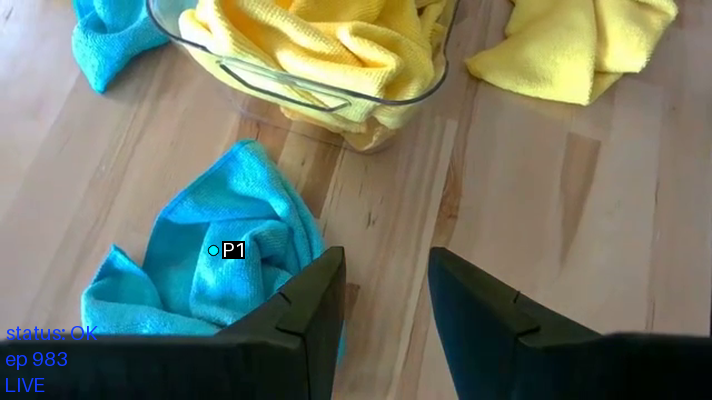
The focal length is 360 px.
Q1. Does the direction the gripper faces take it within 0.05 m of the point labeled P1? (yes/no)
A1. no

